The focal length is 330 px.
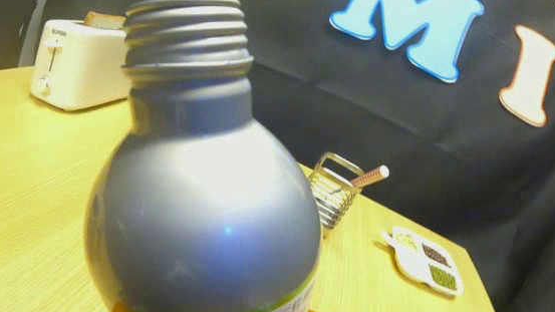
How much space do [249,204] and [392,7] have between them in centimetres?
78.0

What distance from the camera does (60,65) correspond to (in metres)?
0.445

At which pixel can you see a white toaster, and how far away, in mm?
[77,64], 456 mm

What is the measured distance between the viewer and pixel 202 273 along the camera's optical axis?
0.203ft

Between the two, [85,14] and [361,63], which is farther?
[85,14]

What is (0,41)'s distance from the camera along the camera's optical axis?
0.746m

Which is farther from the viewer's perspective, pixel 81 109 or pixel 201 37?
pixel 81 109

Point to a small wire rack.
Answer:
(336,188)

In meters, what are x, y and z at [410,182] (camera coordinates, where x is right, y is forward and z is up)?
(0.316, 0.726, -0.063)

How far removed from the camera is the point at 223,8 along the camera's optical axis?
7.1 cm

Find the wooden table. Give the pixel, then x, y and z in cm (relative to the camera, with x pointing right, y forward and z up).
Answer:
(7, 288), at (-21.4, 17.8, -12.2)

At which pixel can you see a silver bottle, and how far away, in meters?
[203,219], 0.064 meters

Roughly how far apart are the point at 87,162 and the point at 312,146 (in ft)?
1.661

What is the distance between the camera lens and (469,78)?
65.3cm

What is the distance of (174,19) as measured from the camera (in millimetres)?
64

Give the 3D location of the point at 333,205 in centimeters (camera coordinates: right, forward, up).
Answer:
(7.8, 44.2, -7.5)

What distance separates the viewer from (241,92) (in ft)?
0.247

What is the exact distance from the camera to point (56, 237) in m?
0.259

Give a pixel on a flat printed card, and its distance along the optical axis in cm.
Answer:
(424,260), 45.1 cm

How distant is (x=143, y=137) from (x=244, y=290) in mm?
46

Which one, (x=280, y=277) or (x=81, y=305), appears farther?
(x=81, y=305)

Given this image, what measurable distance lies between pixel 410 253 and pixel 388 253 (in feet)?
0.130
